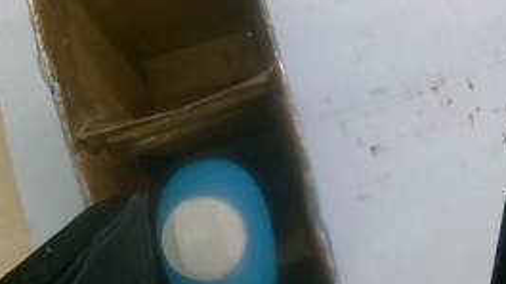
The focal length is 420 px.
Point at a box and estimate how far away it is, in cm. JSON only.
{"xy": [163, 69], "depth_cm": 35.4}
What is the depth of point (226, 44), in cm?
35.6
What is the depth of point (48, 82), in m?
0.192
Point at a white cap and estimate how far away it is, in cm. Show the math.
Pixel: (203, 239)
Endpoints: (174, 208), (234, 268)
Size in pixels = √((234 − 174)² + (268 − 208)²) = 85 px
Physical size ≈ 3.3 cm
Depth = focal length × physical size / size in pixels = 420 × 3.3 / 85 = 16.3 cm
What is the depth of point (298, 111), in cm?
35.9
